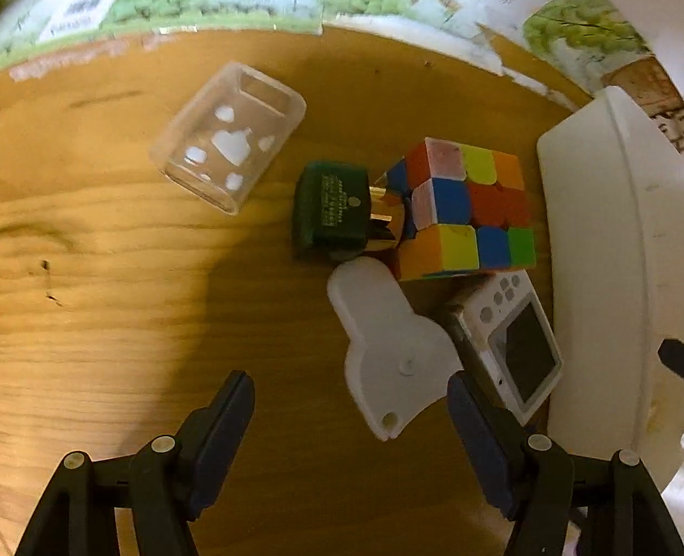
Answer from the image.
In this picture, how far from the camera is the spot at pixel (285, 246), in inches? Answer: I'd say 6.2 inches.
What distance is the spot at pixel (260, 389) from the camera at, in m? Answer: That's 0.146 metres.
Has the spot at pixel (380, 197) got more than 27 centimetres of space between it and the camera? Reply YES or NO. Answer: NO
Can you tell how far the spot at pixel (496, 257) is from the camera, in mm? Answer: I'd estimate 125 millimetres.
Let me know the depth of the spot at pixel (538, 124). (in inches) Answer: Around 8.8 inches.
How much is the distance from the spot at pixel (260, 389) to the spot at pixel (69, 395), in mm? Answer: Best guess: 101 millimetres.
